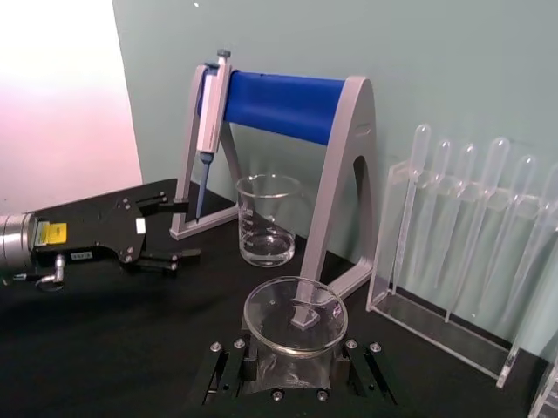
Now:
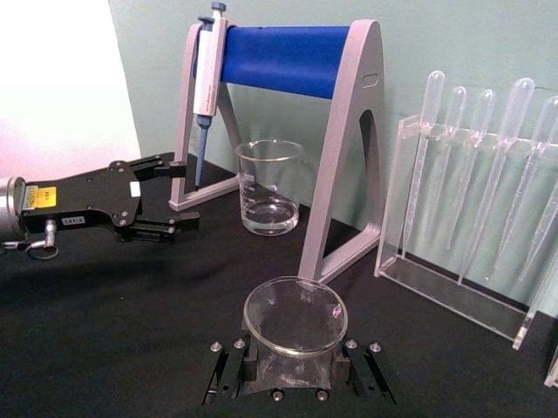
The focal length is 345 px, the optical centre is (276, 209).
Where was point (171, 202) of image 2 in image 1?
[172, 231]
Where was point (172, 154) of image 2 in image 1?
[174, 182]
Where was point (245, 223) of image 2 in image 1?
[243, 254]
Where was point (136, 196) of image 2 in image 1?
[141, 233]
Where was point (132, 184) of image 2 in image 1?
[137, 220]
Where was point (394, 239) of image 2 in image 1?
[385, 275]
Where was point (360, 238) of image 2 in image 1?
[354, 271]
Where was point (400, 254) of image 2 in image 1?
[391, 289]
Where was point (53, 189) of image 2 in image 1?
[64, 225]
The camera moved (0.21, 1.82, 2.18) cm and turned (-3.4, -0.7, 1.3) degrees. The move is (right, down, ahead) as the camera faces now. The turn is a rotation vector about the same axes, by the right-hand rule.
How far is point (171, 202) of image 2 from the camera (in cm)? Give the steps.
Same point in image 1: (172, 231)
Lens distortion: small
Corrected for the turn = (172, 231) rotated by (3.4, 0.7, -1.3) degrees = (177, 213)
Parallax in y = 213 - 202 = 11 px
Pixels from centre = 213 - 209 = 4 px
Depth = (focal length × move down - pixels from centre × move ahead) / parallax = (345 × 1.82 - 4 × 2.18) / 11 = (627.9 - 8.72) / 11 = 619.18 / 11 = 56.3 cm
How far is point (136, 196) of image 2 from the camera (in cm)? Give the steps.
Same point in image 1: (141, 233)
Lens distortion: small
Corrected for the turn = (141, 233) rotated by (3.4, 0.7, -1.3) degrees = (147, 215)
Parallax in y = 215 - 196 = 19 px
Pixels from centre = 215 - 209 = 6 px
Depth = (focal length × move down - pixels from centre × move ahead) / parallax = (345 × 1.82 - 6 × 2.18) / 19 = (627.9 - 13.08) / 19 = 614.82 / 19 = 32.4 cm
